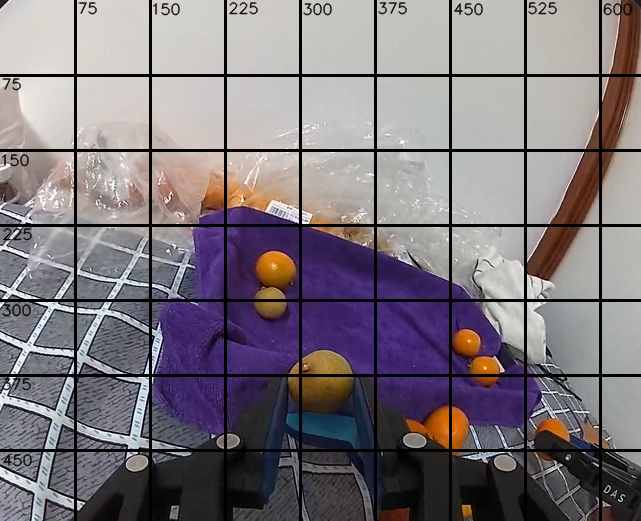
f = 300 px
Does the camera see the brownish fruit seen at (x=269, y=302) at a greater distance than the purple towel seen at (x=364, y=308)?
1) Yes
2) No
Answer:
2
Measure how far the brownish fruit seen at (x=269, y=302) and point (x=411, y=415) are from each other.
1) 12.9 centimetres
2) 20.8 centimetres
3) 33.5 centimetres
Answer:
1
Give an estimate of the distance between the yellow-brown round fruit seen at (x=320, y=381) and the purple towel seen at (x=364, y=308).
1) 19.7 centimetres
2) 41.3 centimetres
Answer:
1
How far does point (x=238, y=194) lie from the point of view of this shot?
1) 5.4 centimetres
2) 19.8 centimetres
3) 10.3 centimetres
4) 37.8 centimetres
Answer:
4
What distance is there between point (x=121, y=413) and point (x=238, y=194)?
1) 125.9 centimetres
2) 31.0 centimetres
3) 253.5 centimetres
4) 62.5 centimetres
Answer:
2
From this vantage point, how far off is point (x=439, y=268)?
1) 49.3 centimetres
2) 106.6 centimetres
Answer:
1
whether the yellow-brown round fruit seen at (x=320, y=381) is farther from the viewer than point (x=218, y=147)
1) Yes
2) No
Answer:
2
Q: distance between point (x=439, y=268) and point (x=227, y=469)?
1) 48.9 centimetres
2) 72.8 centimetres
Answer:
1
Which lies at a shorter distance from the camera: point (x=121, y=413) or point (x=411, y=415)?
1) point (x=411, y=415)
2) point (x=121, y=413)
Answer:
2
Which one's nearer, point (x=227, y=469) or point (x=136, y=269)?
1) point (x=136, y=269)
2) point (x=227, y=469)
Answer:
2
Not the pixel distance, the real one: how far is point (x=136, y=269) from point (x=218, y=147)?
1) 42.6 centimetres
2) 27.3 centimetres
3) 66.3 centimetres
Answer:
2
